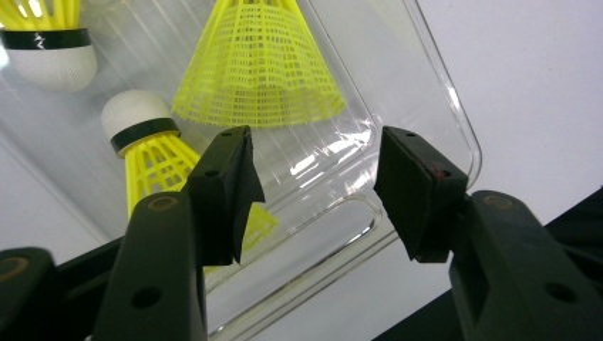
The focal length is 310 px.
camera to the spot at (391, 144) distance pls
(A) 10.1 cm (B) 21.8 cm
A
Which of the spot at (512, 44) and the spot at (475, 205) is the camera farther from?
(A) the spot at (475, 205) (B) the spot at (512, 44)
B
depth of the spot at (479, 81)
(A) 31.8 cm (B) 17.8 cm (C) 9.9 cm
B
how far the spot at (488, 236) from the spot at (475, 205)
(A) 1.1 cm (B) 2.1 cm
A
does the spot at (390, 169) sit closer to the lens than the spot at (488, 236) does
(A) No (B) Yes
A
